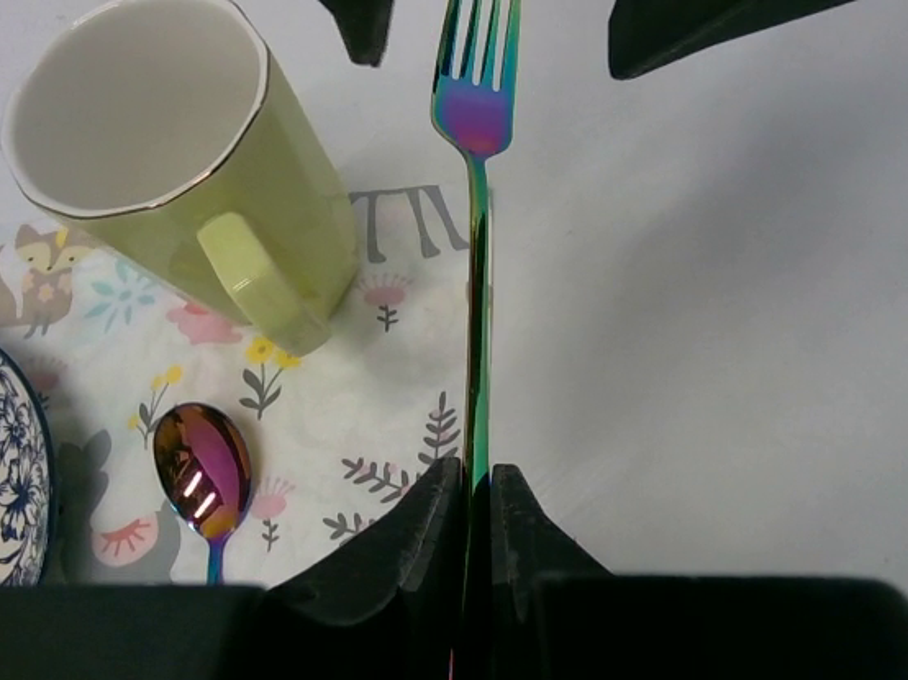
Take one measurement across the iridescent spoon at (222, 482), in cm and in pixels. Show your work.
Actual span ≈ 3.1 cm
Endpoints: (175, 505), (252, 469)
Span in the image = √((252 − 175)² + (505 − 469)²) = 85 px
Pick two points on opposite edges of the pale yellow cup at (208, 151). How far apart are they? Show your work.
Actual span ≈ 7.4 cm
Endpoints: (141, 264), (269, 51)
Span in the image = √((269 − 141)² + (264 − 51)²) = 249 px
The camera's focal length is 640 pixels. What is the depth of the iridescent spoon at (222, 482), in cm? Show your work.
Depth = focal length × actual span / span in the image = 640 × 3.1 / 85 = 23.3 cm
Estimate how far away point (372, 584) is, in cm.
7.9
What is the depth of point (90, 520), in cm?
26.2
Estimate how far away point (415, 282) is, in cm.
27.8
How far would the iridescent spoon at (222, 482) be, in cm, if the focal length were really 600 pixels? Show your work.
Depth = focal length × actual span / span in the image = 600 × 3.1 / 85 = 21.9 cm
